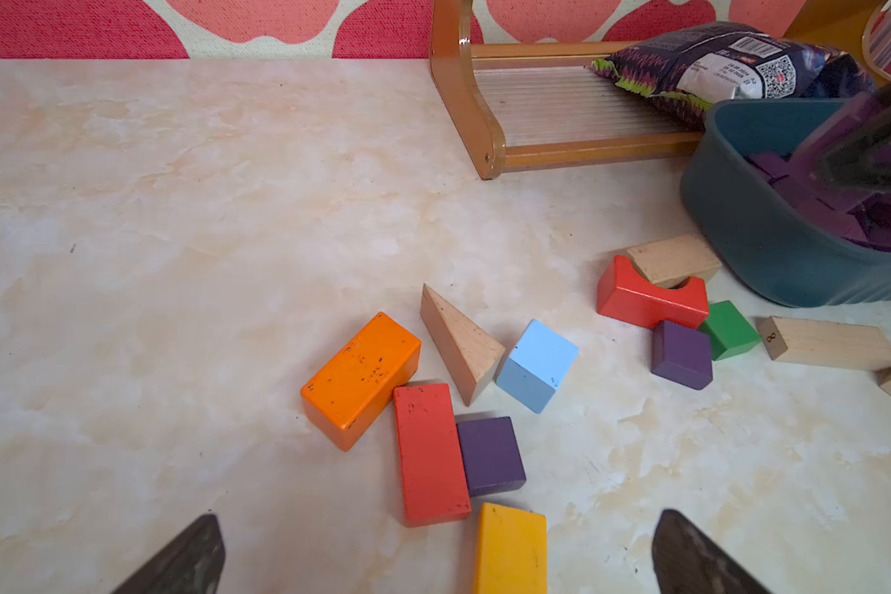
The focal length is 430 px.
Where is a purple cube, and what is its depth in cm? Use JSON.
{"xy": [490, 455], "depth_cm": 20.6}
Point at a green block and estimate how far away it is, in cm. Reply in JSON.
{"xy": [728, 330], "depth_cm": 26.4}
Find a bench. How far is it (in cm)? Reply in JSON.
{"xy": [96, 249], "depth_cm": 27.4}
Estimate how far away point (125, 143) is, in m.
0.338
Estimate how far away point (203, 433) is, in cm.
21.3
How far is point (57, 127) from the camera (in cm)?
34.2
